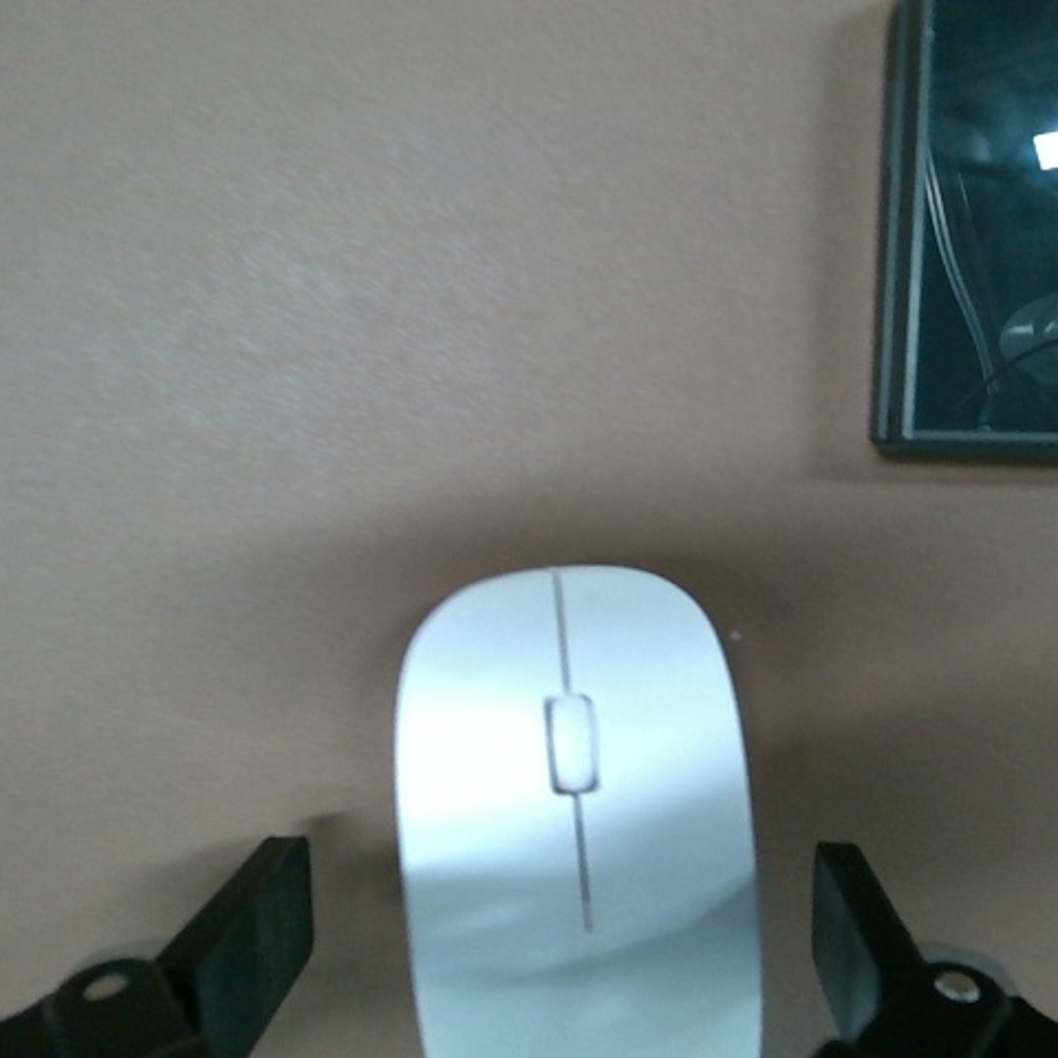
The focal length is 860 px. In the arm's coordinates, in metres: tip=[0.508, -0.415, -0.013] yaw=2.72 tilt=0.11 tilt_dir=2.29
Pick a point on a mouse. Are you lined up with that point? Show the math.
Mouse: pixel (578, 860)
Spot straight below the gripper: (563, 861)
Gap right in the picture ≈ 0.001 m
Gap up in the picture ≈ 0.017 m
Picture right, in the arm's axes = (cos(yaw), sin(yaw)) = (cos(2.72), sin(2.72)) = (-0.912, 0.409)
Picture up, in the arm's axes = (-sin(yaw), cos(yaw)) = (-0.409, -0.912)
Move = gap right × picture right + gap up × picture up = 0.001 × (-0.912, 0.409) + 0.017 × (-0.409, -0.912) = (-0.008, -0.015) m
New position = tip + move = (0.508, -0.415) + (-0.008, -0.015) = (0.500, -0.430) m
Length of the move = √((-0.008)² + (-0.015)²) = 0.017 m
Lined up (within 0.02 m)? 0.017 < 0.02, so yes
